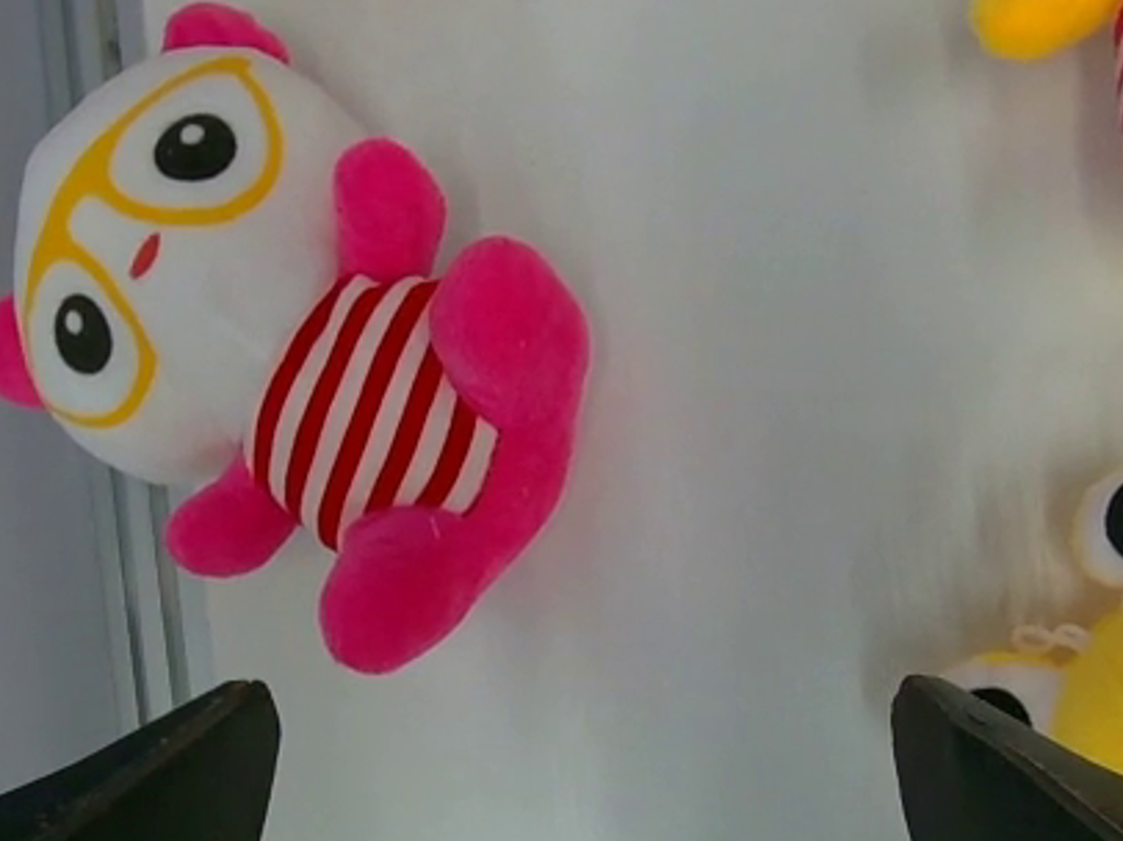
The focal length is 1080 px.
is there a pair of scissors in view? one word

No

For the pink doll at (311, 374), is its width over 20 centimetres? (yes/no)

no

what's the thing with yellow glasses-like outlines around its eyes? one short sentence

It's a plush toy with a white face and pink limbs.

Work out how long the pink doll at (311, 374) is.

roughly 17.3 centimetres

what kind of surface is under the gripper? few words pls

A plain, whitish flat surface

